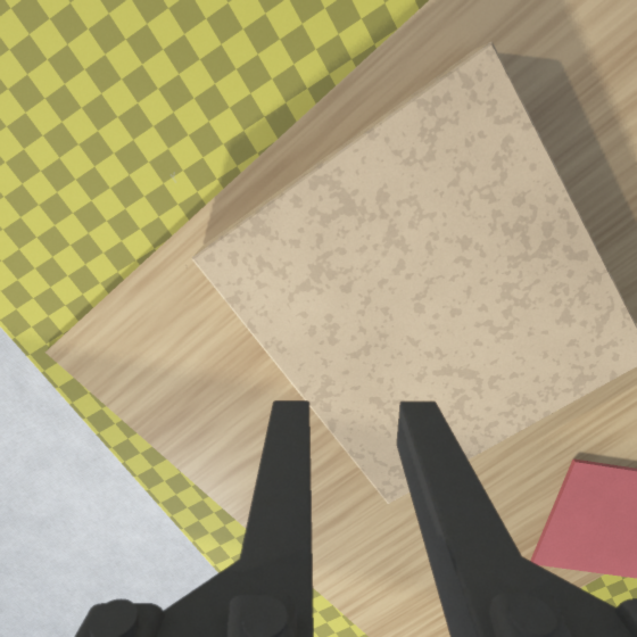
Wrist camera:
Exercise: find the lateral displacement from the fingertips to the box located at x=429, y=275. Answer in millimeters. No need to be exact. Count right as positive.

36

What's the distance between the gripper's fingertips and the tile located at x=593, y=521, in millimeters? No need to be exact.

212

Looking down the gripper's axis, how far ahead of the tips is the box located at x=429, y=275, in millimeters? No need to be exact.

94

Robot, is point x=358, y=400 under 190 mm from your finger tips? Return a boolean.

true

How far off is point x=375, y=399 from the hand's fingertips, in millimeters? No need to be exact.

108

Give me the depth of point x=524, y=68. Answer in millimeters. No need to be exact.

184

